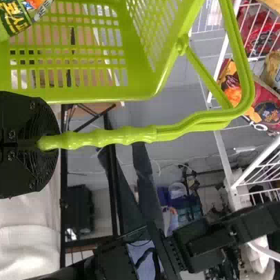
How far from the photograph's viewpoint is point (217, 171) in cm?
353.5

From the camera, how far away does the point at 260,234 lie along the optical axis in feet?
0.909

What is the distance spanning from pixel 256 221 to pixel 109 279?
0.195 metres

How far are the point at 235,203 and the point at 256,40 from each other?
0.401 metres

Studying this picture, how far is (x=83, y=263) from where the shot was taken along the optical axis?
36.5 centimetres

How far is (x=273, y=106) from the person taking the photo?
2.070 feet

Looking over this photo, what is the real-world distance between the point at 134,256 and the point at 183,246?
7.6 cm

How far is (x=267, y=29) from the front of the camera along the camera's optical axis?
23.99 inches

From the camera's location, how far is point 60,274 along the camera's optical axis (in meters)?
0.346

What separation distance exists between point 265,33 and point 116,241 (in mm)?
571

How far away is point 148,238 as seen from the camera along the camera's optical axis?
357 millimetres

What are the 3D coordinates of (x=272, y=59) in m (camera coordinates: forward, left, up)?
(0.639, -0.319, 0.193)

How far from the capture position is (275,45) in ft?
2.152

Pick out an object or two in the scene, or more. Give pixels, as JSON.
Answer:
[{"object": "lime-green slatted plastic basket", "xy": [95, 97]}]

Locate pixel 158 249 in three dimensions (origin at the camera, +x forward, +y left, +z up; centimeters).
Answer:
(33.8, -2.3, -13.8)
